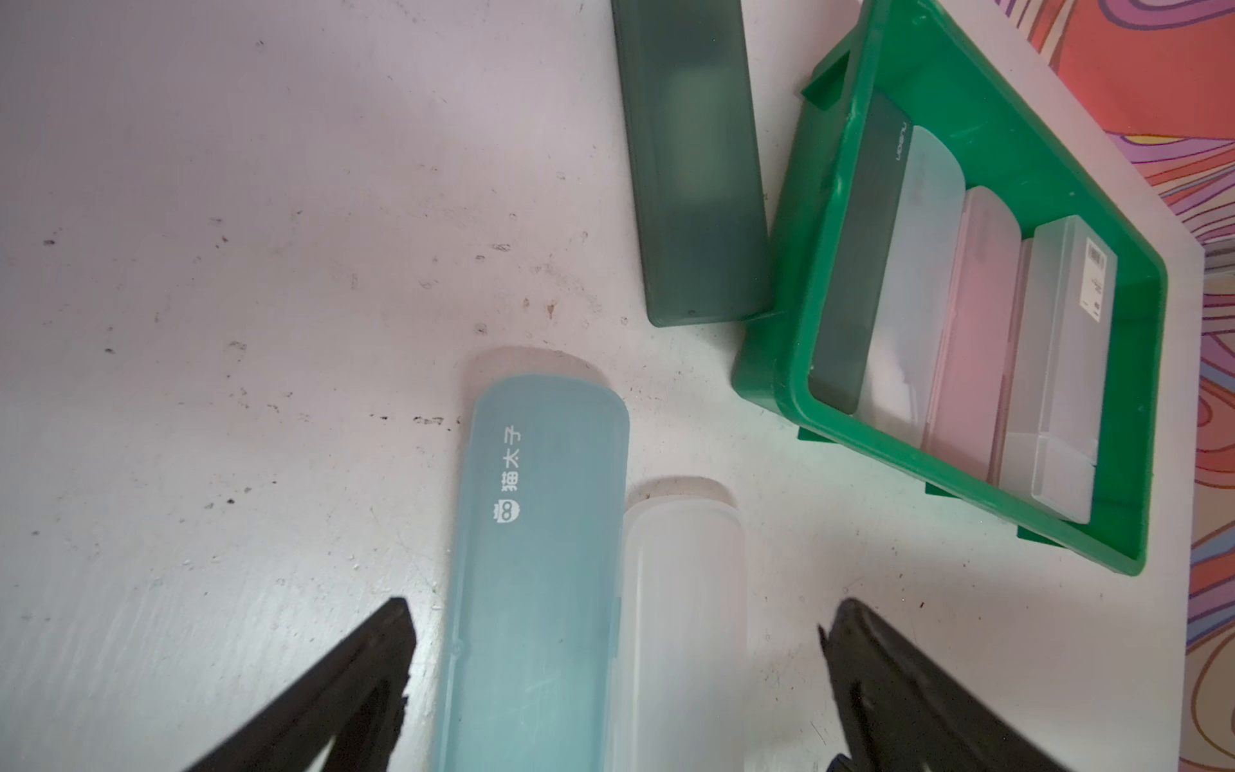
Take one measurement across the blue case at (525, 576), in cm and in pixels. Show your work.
Real size ≈ 7.4 cm
Edges: (452, 569), (615, 586)
Apparent size = sqrt((615 - 452)^2 + (586 - 569)^2) = 164 px
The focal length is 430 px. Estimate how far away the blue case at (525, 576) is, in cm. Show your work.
Distance = focal length * real size / apparent size = 430 * 7.4 / 164 = 19.4 cm
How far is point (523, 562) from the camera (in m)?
0.184
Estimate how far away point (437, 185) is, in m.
0.195
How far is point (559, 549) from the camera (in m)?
0.191
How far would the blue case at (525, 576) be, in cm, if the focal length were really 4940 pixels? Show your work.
Distance = focal length * real size / apparent size = 4940 * 7.4 / 164 = 222.9 cm
